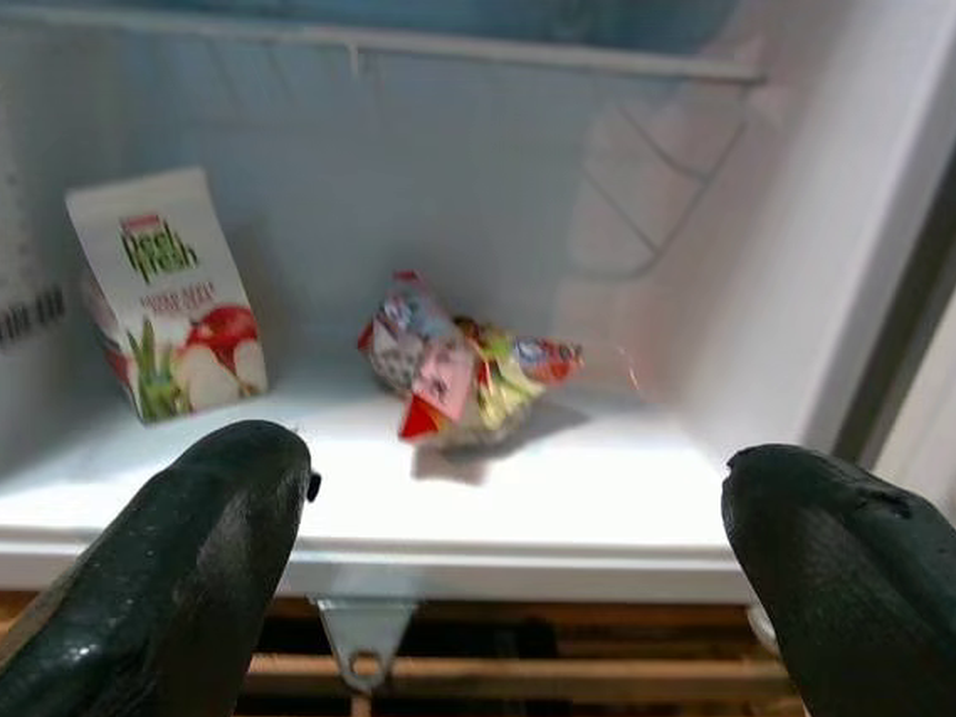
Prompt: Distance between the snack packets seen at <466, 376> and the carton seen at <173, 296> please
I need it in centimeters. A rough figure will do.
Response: 15

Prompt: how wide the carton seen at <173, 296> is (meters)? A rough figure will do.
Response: 0.07

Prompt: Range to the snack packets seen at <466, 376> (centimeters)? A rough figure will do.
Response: 32

